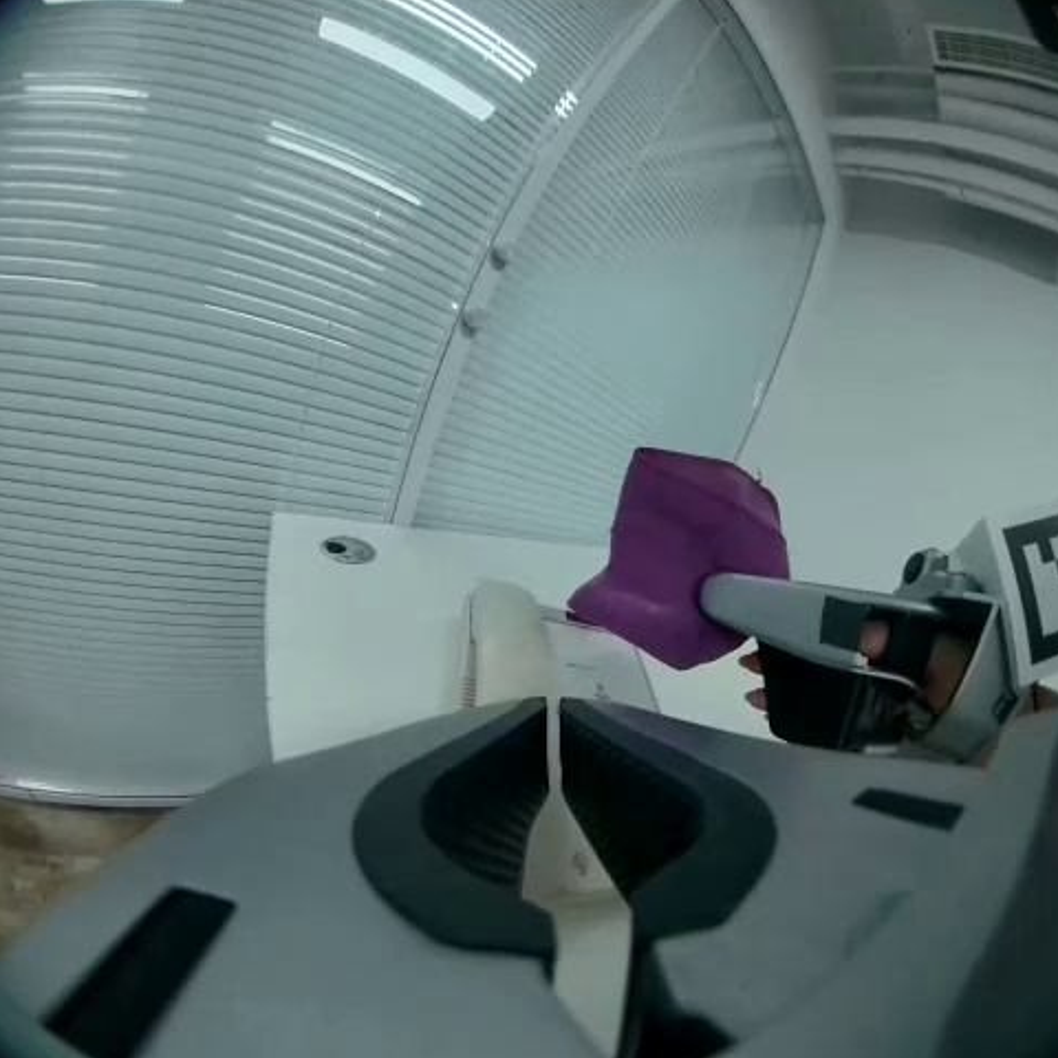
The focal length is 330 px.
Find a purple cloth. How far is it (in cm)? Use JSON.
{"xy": [693, 516], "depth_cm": 15.8}
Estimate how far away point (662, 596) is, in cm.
16.6
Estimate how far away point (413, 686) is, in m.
0.23
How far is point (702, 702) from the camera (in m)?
0.38
